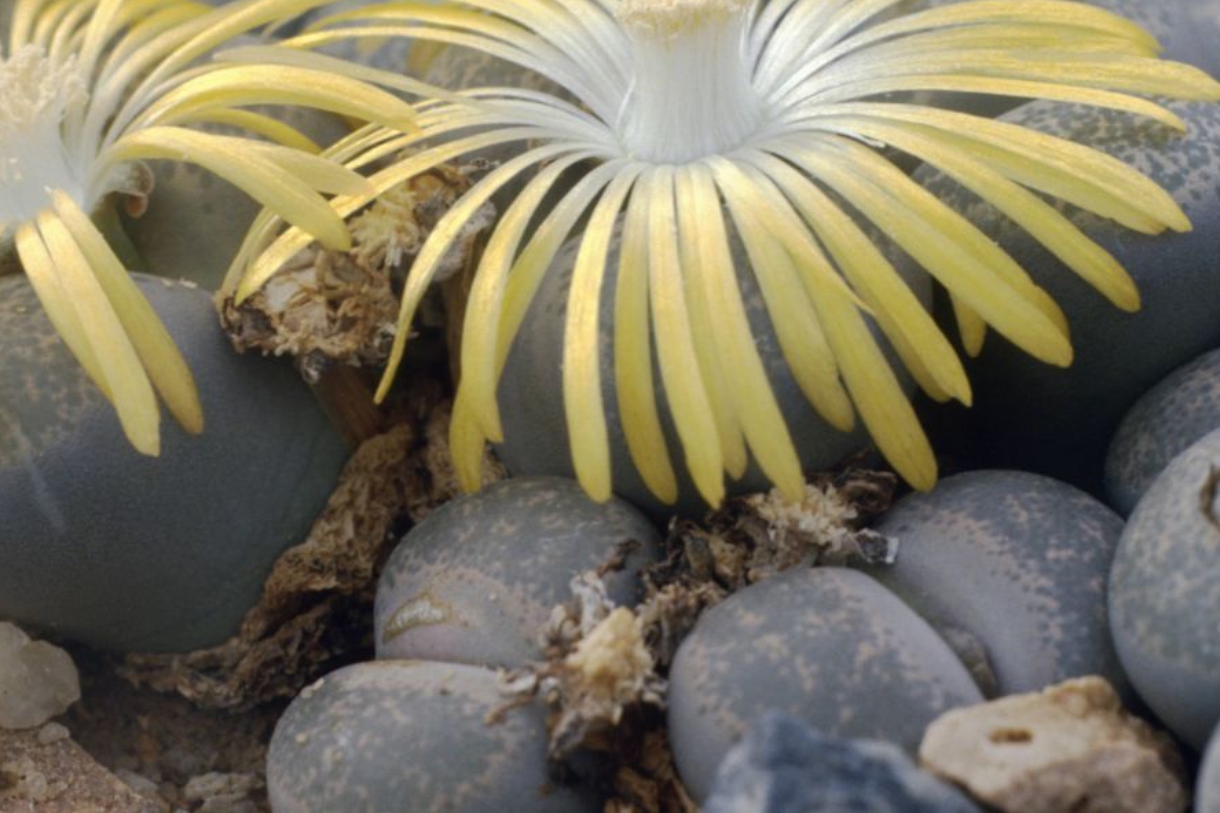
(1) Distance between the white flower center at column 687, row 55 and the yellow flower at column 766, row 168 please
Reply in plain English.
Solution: My estimate is 0.6 centimeters.
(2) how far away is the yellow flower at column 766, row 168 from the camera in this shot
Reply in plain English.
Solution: I'd estimate 10.5 centimeters.
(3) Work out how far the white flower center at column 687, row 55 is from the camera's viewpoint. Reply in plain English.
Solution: About 10.8 centimeters.
